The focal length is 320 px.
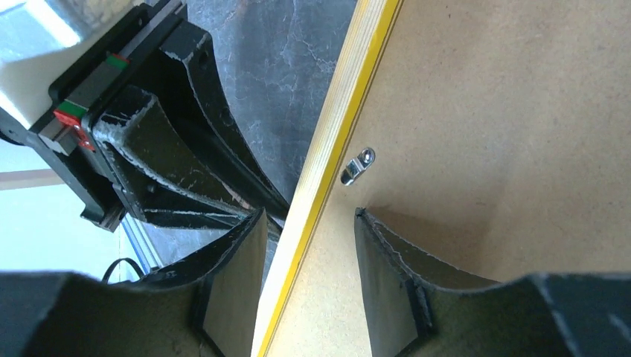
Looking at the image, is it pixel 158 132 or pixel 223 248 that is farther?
pixel 158 132

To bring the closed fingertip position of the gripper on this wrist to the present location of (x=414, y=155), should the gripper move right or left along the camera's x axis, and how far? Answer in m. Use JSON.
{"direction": "right", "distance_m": 0.042}

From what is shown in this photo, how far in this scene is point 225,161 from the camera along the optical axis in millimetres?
165

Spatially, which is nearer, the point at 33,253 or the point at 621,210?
the point at 621,210

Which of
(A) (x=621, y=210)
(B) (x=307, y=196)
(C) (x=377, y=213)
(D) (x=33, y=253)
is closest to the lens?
(A) (x=621, y=210)

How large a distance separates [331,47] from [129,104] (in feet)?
0.347

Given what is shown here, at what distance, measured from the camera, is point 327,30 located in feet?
0.563

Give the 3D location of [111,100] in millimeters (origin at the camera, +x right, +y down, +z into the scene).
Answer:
(-66, -26, 105)

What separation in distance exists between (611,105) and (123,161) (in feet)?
0.516

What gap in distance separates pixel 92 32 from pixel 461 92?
4.30 inches

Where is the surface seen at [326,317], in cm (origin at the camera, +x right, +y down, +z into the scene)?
(0.7, 7.9, 18.2)

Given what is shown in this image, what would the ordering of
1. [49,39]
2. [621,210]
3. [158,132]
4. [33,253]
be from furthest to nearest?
1. [33,253]
2. [158,132]
3. [621,210]
4. [49,39]

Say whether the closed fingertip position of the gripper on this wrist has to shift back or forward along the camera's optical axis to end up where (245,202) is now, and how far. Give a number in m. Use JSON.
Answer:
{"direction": "forward", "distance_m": 0.022}

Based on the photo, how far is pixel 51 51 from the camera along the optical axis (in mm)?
68

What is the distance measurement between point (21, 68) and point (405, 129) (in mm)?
127

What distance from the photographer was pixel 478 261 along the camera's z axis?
11.6cm

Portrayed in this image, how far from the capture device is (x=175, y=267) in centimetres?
8.2

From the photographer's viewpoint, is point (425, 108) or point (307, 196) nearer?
point (425, 108)

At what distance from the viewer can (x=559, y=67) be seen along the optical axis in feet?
0.305

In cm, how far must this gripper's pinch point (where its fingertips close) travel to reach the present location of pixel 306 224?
2.7

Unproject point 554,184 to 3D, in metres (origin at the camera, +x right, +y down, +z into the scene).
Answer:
(0.073, 0.001, 0.097)

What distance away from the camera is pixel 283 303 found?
21.0 centimetres

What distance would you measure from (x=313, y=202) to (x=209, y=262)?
0.089m

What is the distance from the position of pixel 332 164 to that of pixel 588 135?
0.317 feet

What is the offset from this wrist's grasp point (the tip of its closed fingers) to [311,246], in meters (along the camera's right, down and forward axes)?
(0.000, 0.022, 0.035)

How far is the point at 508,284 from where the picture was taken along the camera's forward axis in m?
0.038

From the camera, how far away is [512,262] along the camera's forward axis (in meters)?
0.108
